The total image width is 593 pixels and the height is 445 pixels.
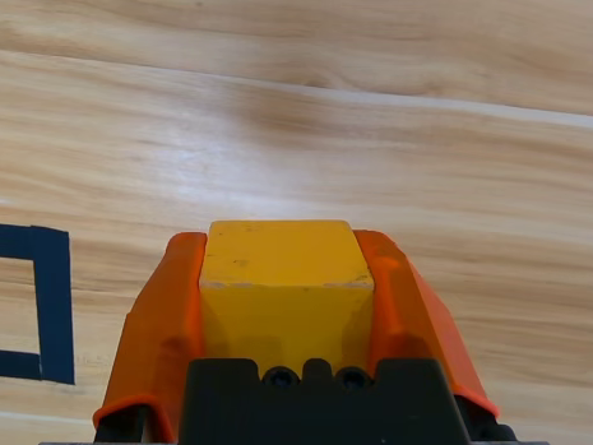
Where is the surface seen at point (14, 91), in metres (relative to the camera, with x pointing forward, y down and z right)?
(0.222, -0.061, -0.131)

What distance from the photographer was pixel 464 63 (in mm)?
229

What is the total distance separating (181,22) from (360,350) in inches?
6.48

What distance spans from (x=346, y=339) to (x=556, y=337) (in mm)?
224

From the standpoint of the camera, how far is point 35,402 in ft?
0.967

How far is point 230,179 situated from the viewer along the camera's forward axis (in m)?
0.245

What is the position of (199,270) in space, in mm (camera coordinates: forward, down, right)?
(117, 11, -23)

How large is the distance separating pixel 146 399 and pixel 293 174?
171mm

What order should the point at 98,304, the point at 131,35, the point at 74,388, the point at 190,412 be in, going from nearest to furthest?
the point at 190,412, the point at 131,35, the point at 98,304, the point at 74,388

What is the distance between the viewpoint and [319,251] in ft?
0.405

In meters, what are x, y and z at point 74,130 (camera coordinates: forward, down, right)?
(0.231, -0.044, -0.106)

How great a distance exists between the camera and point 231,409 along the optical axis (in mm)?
73

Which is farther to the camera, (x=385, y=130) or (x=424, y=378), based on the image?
(x=385, y=130)

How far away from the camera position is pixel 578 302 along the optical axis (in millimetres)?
284

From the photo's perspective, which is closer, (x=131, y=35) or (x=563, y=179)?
(x=131, y=35)

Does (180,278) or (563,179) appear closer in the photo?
(180,278)

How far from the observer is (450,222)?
0.261 metres

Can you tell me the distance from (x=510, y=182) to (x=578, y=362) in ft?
0.413

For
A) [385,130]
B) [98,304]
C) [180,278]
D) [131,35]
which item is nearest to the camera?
[180,278]

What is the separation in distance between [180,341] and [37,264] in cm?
19.9

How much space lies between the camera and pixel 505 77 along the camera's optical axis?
23.3 cm

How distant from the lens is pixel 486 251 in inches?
10.58

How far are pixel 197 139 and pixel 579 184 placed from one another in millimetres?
189
